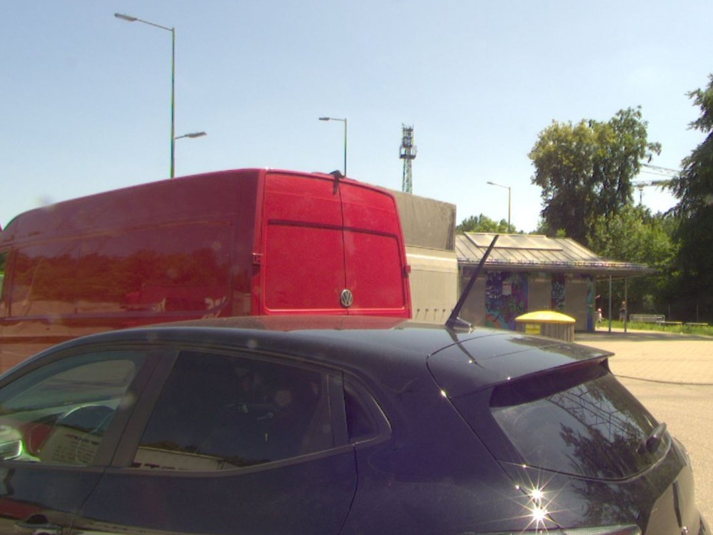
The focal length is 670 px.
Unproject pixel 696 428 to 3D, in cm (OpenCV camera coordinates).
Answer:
(413, 189, 761)

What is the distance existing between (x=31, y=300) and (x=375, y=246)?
3896mm

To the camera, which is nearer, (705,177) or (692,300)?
(705,177)

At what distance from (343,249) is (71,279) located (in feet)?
9.53

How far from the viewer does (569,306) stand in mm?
29154

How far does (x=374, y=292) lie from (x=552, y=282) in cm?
2485

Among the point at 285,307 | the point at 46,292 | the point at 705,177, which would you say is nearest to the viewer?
the point at 285,307

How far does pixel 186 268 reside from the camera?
559 cm

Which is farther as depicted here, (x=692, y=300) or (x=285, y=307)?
(x=692, y=300)

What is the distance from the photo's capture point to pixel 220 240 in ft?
17.6

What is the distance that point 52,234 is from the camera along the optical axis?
740cm

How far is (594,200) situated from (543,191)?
21.3 feet

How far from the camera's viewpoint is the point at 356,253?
5.73 meters

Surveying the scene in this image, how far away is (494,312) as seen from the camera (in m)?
28.8

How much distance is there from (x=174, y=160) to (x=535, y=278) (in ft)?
52.0

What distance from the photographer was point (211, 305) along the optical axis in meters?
5.31

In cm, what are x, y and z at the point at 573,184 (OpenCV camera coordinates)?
(2085, -779, 6266)

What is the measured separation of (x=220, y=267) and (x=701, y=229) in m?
49.5

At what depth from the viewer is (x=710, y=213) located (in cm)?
4789

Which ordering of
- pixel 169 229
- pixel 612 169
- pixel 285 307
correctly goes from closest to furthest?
1. pixel 285 307
2. pixel 169 229
3. pixel 612 169

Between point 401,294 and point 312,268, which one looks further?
point 401,294

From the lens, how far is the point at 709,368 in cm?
1475

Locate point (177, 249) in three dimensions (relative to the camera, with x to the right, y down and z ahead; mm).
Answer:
(-1424, -136, 5737)
